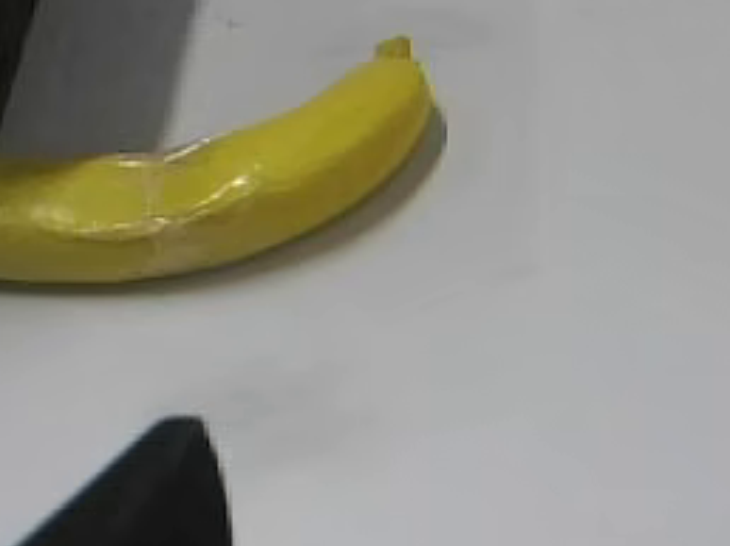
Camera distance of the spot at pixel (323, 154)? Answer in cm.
Close to 41.4 cm.
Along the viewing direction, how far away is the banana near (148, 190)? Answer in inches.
Close to 16.3 in.
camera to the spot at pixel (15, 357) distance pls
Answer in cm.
42.0 cm.
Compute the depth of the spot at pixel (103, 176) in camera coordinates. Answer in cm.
Estimated at 41.8 cm.
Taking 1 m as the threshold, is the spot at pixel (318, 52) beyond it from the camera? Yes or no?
No.
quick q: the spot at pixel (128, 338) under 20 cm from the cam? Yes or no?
No.
